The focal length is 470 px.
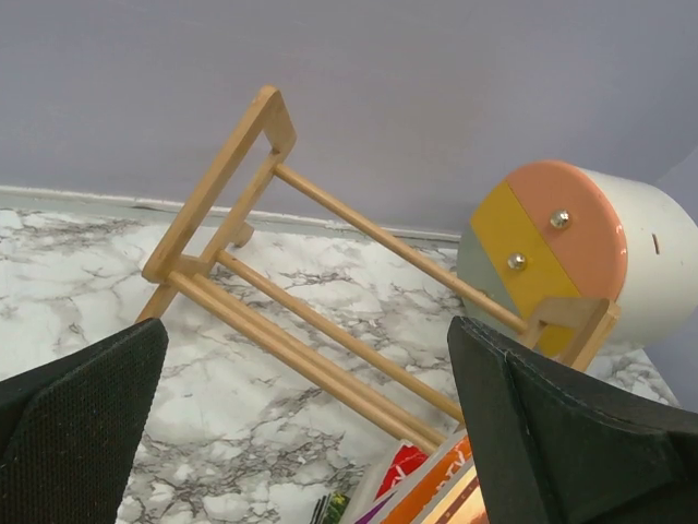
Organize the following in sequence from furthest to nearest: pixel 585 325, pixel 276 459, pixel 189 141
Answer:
1. pixel 189 141
2. pixel 276 459
3. pixel 585 325

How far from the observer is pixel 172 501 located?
1.282 feet

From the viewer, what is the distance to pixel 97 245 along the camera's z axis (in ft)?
1.71

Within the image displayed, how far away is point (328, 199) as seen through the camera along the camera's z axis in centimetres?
53.3

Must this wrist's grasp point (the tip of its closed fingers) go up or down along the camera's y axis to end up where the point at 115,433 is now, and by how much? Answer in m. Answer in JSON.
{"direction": "down", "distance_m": 0.021}

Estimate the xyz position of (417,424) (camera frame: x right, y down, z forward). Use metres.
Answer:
(0.066, 0.158, 0.461)

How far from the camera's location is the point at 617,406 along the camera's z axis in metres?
0.08

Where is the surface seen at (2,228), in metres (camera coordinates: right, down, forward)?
(-0.371, -0.036, 0.487)

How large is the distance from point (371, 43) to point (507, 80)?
193 millimetres

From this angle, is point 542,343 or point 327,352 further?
point 327,352

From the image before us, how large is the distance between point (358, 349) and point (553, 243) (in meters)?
0.26

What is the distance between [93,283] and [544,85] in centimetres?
59.2

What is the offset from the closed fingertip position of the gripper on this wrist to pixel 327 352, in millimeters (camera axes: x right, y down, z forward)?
(-12, 85, 405)

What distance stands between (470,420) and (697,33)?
2.337ft

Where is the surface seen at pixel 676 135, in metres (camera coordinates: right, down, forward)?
(0.514, -0.198, 0.760)

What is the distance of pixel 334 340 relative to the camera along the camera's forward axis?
527 mm

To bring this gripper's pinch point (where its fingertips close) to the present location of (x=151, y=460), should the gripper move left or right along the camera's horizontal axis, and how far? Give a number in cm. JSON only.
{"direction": "left", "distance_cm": 16.1}

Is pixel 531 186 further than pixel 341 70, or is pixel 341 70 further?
pixel 531 186

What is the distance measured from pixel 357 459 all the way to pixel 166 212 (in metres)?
0.38

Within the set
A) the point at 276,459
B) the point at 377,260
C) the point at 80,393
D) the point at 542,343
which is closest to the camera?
the point at 80,393

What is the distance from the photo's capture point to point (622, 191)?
0.53 metres

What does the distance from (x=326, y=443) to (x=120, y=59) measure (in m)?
0.43

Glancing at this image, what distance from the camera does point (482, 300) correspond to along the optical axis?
1.724 feet

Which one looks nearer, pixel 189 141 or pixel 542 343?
pixel 542 343

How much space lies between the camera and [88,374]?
0.10 metres

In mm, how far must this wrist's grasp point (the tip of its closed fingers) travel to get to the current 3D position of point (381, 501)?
222

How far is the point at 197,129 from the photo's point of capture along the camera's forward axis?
53.5 centimetres
